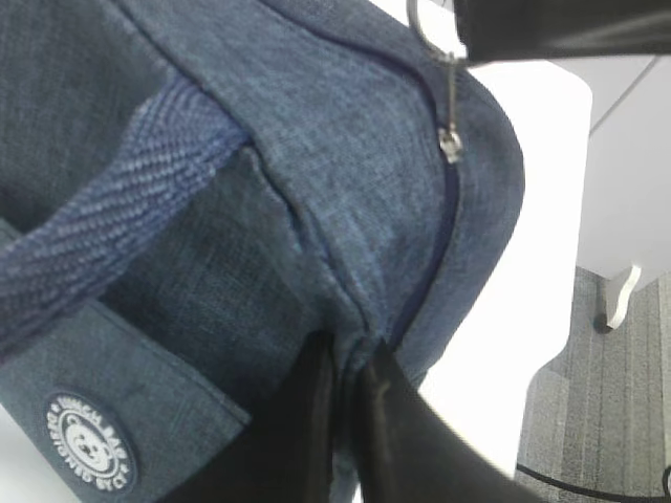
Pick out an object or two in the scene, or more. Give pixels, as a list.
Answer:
- zipper slider [451, 143]

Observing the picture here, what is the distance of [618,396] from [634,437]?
0.093 meters

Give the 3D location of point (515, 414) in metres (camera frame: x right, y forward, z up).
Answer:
(0.105, 0.303, -0.105)

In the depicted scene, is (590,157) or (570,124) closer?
(570,124)

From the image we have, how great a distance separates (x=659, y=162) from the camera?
41.14 inches

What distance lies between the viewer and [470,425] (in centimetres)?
28.8

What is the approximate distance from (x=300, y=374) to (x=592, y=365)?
1.352 meters

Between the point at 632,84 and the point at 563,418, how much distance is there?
2.324 ft

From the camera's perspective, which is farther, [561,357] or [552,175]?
[561,357]

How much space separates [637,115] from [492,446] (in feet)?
3.013

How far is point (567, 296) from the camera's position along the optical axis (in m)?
0.377

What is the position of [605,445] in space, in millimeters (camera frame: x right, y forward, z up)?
(588, 1134, -462)

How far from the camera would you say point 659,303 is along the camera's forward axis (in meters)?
1.439

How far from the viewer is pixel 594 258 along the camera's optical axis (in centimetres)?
132.8

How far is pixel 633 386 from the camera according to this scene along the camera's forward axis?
1.248 meters

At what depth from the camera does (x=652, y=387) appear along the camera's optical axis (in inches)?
49.64

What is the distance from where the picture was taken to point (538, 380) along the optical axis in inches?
46.52

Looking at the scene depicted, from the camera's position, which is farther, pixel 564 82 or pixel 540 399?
pixel 540 399
